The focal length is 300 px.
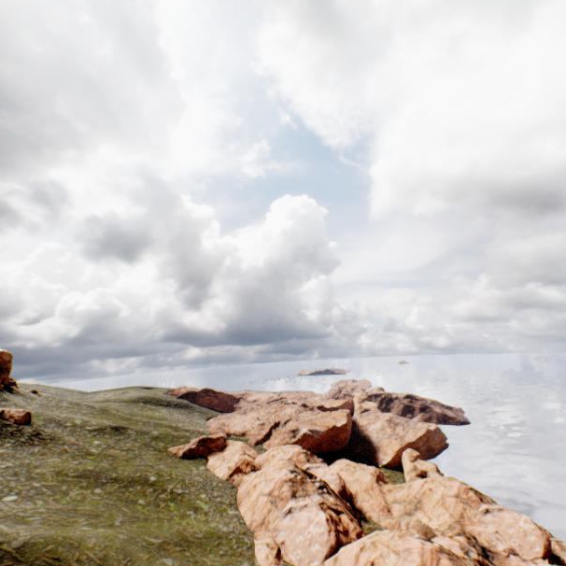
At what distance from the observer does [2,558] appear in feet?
59.8

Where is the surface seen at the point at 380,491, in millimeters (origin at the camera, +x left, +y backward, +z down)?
(-16186, -49569, 34858)

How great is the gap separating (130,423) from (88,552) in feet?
154

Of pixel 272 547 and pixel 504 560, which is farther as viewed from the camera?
pixel 504 560

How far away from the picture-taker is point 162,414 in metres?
77.4

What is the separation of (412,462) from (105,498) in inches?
2427

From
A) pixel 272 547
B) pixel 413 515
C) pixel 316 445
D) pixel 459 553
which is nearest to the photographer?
pixel 272 547

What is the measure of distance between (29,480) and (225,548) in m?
22.3

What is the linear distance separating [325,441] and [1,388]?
216ft

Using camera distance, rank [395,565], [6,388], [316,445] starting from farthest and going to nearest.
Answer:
[316,445], [6,388], [395,565]

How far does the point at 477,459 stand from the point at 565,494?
19.3 m

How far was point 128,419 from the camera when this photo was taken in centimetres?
6522

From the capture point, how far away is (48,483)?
32409 millimetres

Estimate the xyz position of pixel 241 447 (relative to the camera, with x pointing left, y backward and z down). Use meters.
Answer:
(7.92, -57.21, 31.76)

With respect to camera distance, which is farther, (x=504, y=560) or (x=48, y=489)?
(x=504, y=560)

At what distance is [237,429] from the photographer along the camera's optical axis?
76354 mm

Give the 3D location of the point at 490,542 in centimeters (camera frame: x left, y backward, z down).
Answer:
(-2602, -3737, 3264)

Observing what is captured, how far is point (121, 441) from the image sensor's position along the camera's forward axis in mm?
50944

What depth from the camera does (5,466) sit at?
1321 inches

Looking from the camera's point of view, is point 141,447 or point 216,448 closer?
point 141,447

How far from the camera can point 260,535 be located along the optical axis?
31.5 meters

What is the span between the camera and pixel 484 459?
76604mm

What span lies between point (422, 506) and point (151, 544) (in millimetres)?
38726
